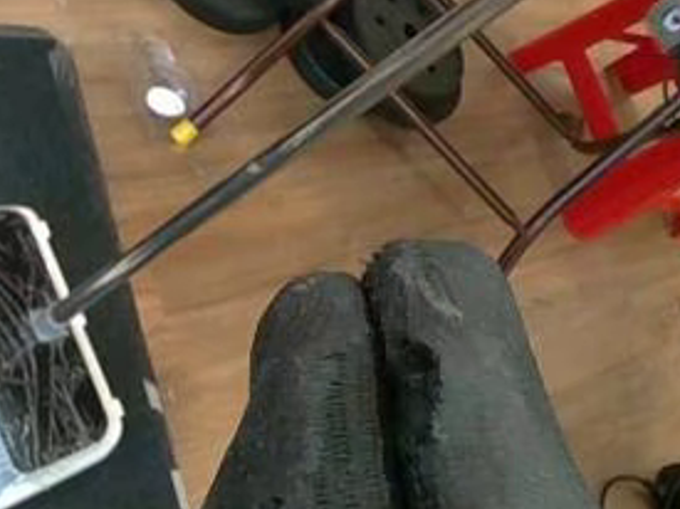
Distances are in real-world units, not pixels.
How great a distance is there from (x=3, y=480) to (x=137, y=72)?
49.3 centimetres

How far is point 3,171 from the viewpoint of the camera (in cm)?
99.1

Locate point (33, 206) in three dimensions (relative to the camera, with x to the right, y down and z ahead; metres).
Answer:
(-0.307, -0.049, 1.000)

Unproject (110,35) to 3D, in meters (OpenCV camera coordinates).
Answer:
(-0.267, -0.256, 1.142)

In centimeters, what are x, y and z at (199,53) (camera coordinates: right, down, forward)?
(-17.4, -25.2, 122.4)

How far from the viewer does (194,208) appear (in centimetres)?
77.5

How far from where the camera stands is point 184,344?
1.078 m

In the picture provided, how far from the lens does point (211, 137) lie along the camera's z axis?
1190 mm

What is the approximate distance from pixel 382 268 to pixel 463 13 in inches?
22.30

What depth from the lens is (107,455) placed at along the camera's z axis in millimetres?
975

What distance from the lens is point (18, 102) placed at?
1029 millimetres

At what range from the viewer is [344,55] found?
1.279 m

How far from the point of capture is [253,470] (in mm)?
71

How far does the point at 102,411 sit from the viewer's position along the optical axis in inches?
36.11

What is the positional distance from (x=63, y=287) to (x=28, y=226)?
66 mm
